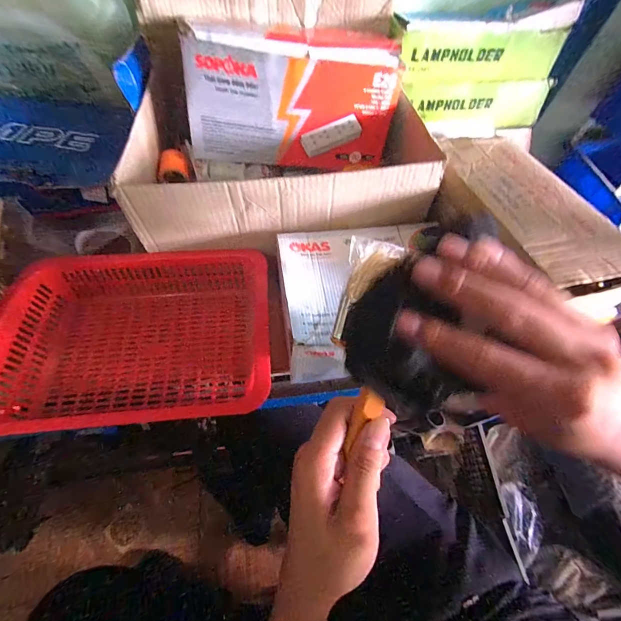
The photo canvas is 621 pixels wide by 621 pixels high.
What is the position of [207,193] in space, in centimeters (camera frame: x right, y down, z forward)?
(-10.5, -11.9, 32.9)

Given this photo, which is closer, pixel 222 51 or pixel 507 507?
pixel 222 51

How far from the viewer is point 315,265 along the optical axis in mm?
356

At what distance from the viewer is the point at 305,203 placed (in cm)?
35.4

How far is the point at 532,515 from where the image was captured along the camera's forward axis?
0.800 metres

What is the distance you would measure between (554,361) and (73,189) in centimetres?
54.4

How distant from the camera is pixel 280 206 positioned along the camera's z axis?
353 mm

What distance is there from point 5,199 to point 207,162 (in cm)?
24.2

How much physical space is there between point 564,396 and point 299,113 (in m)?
0.395

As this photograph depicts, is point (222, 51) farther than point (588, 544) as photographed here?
No

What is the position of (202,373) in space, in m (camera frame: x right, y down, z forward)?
(-0.127, 0.074, 0.382)

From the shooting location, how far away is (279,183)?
1.080 ft

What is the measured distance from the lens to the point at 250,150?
16.82 inches

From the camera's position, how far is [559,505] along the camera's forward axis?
0.846 metres

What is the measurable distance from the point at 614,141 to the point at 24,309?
93.3 cm

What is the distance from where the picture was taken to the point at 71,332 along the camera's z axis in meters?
0.402

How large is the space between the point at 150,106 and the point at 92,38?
13.8 centimetres

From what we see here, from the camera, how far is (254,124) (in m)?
0.403

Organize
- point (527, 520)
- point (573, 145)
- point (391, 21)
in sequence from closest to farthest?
1. point (391, 21)
2. point (573, 145)
3. point (527, 520)

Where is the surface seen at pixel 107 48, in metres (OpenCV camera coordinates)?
(-0.275, -0.354, 0.440)

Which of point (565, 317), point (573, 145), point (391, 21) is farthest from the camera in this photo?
point (573, 145)

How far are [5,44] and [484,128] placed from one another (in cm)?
66.4
